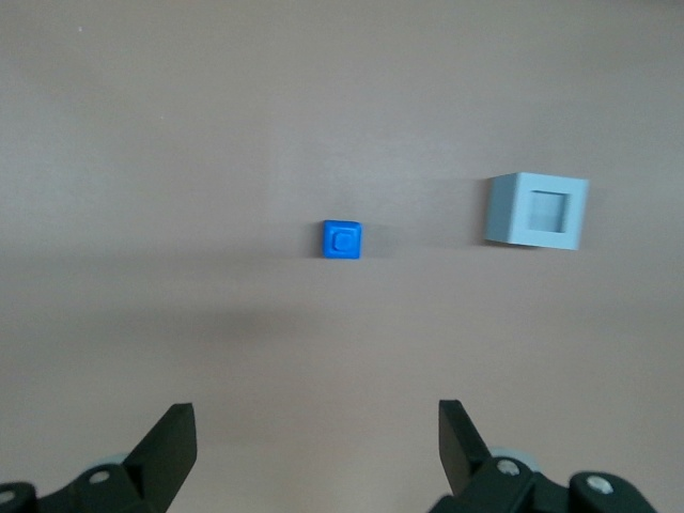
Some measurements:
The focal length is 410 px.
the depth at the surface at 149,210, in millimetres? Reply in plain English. The surface at 149,210 is at a depth of 554 mm.
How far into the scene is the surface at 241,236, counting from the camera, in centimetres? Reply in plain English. The surface at 241,236 lies at roughly 57.1 cm from the camera.
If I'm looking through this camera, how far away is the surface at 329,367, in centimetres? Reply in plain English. The distance from the camera to the surface at 329,367 is 59.9 cm.
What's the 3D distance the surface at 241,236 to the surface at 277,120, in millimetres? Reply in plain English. distance from the surface at 241,236 to the surface at 277,120 is roughly 167 mm
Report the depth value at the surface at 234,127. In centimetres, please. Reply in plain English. The distance from the camera to the surface at 234,127 is 55.4 cm.
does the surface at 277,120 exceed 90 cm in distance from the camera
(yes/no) No.
